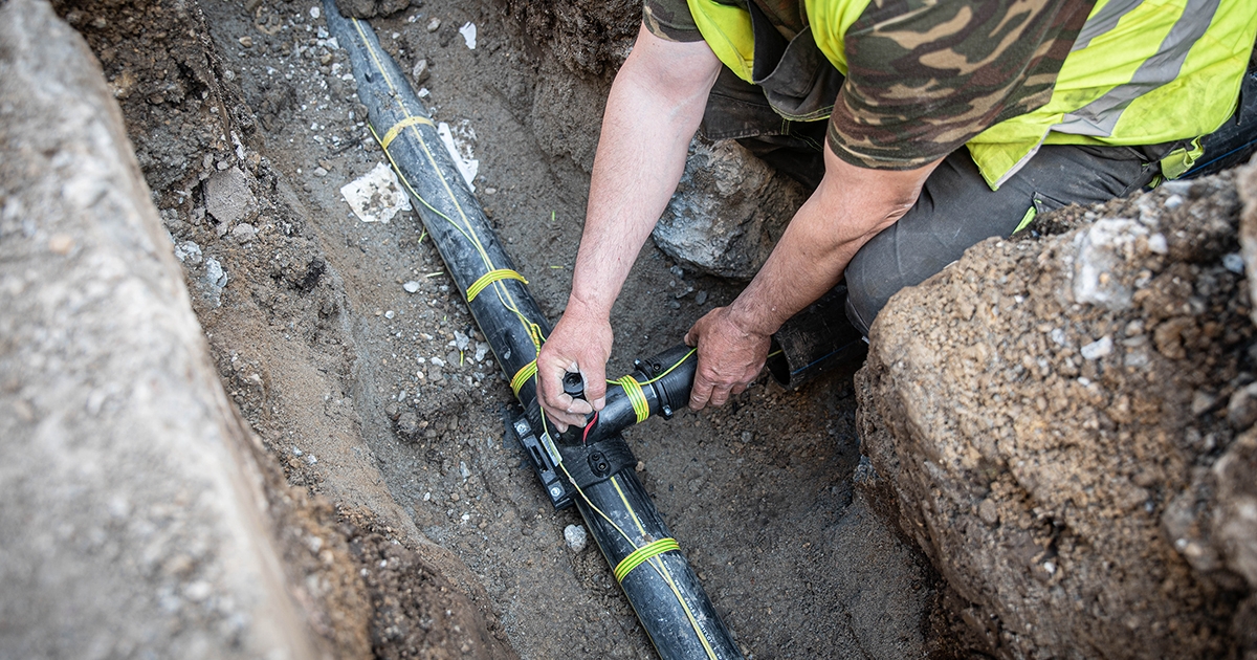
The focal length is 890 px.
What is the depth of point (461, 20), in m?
1.728
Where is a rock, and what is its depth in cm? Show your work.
Pixel: (727, 210)
Opposite edges: (681, 260), (767, 165)
Size in the image = sqrt((767 - 681)**2 + (260 - 165)**2) = 128 px
True size ~ 22.0 cm
Distance from the camera = focal length * true size / size in the image = 890 * 22.0 / 128 = 153.0 cm
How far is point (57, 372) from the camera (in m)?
0.734
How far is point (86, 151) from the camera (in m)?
0.785
